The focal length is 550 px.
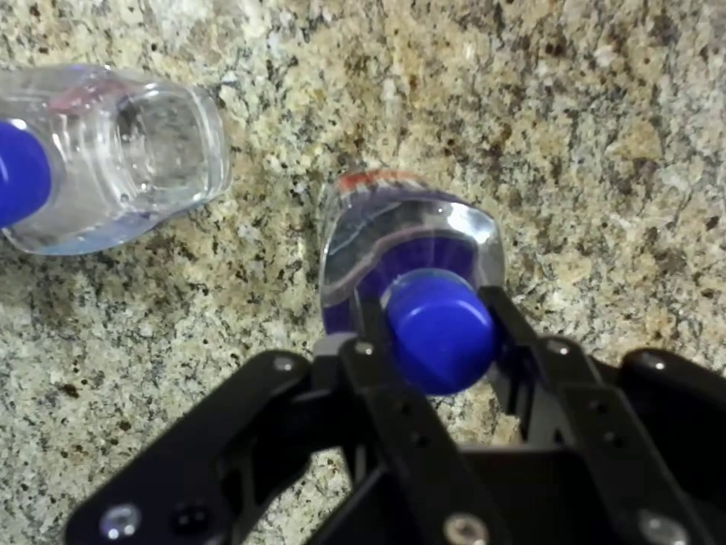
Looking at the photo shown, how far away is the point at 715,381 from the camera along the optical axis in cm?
12.0

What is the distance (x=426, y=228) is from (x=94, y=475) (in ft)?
1.039

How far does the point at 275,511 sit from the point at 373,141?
0.253m

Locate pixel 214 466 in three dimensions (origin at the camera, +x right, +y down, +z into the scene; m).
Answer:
(-0.024, 0.032, 0.090)

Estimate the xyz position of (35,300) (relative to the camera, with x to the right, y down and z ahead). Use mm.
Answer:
(-205, 17, 337)

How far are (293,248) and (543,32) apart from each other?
0.583 ft

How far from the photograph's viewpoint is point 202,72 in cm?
30.2

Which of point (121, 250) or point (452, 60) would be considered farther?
point (121, 250)

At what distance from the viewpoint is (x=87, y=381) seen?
351mm

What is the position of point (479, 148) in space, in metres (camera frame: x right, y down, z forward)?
(0.064, -0.069, 0.312)

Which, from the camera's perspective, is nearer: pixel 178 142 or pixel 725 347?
pixel 178 142

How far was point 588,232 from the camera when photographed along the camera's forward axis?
1.061 ft

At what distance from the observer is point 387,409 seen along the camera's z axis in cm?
9.9

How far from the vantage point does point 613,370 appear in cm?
13.4

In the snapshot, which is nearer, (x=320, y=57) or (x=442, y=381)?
(x=442, y=381)

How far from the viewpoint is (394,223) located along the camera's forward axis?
180 mm

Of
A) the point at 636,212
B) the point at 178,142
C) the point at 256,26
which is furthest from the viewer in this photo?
the point at 636,212

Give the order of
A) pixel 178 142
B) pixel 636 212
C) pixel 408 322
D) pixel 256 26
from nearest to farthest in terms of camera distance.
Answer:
1. pixel 408 322
2. pixel 178 142
3. pixel 256 26
4. pixel 636 212

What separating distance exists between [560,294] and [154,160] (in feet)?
0.792

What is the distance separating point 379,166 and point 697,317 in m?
0.206

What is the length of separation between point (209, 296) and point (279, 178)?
8.5 cm

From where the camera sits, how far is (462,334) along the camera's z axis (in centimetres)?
14.8

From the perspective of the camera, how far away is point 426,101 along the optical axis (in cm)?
30.5
